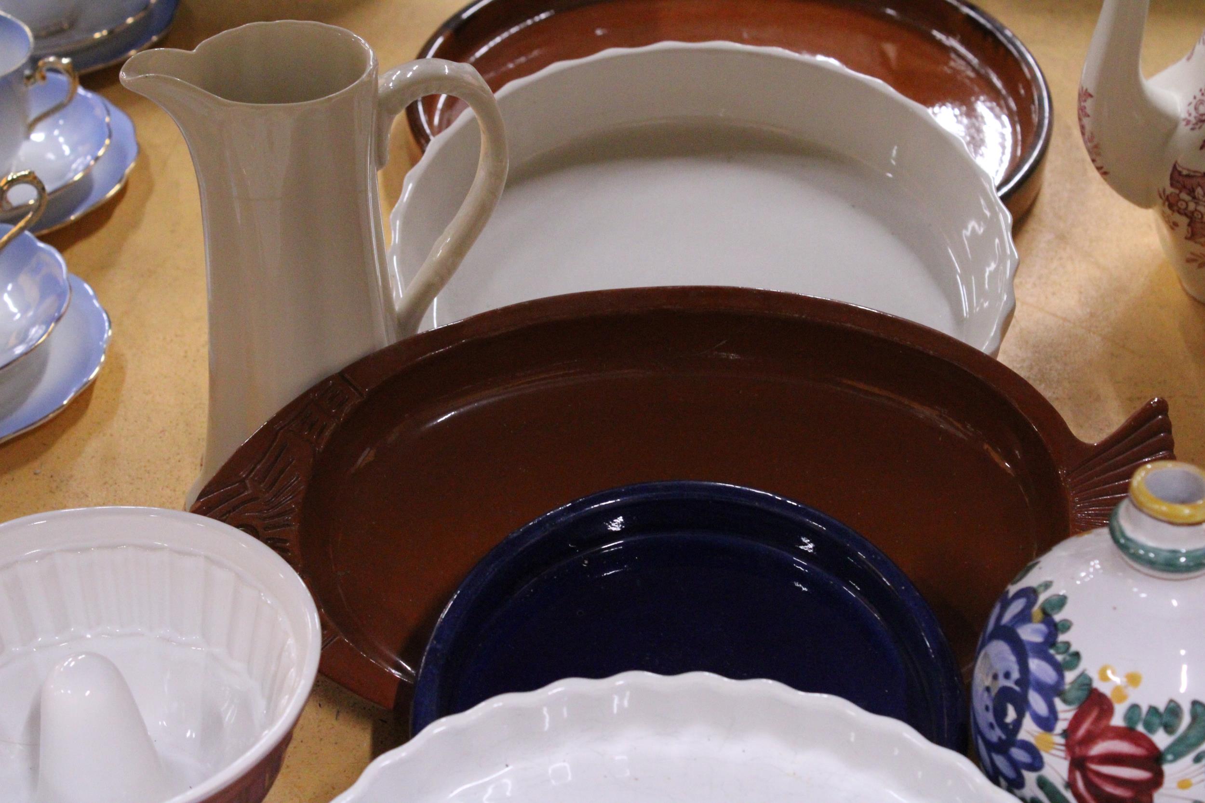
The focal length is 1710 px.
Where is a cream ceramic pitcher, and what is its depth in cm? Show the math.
Position in the image: (302, 203)
Opposite edges: (191, 498), (314, 25)
Size in the image = √((314 - 191)² + (498 - 25)²) = 489 px
Actual size ≈ 21.1 cm
Depth = focal length · actual size / size in the image = 1710 · 21.1 / 489 = 73.8 cm
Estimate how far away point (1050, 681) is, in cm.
59.7
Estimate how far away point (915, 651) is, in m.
0.667
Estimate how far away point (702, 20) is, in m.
1.155
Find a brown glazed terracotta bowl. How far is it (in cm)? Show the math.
Position in the image: (663, 418)
Opposite edges: (200, 497), (1169, 425)
Size in the image = √((1169 - 200)² + (497 - 425)²) = 972 px
Actual size ≈ 43.6 cm
Depth = focal length · actual size / size in the image = 1710 · 43.6 / 972 = 76.7 cm
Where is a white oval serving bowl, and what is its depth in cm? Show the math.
Position in the image: (722, 191)
Opposite edges: (413, 172), (1006, 211)
Size in the image = √((1006 - 413)² + (211 - 172)²) = 594 px
Actual size ≈ 33.6 cm
Depth = focal length · actual size / size in the image = 1710 · 33.6 / 594 = 96.7 cm
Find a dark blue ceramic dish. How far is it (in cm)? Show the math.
Position in the image: (695, 607)
Opposite edges: (454, 597), (931, 616)
Size in the image = √((931 - 454)² + (616 - 597)²) = 477 px
Actual size ≈ 19.2 cm
Depth = focal length · actual size / size in the image = 1710 · 19.2 / 477 = 68.8 cm
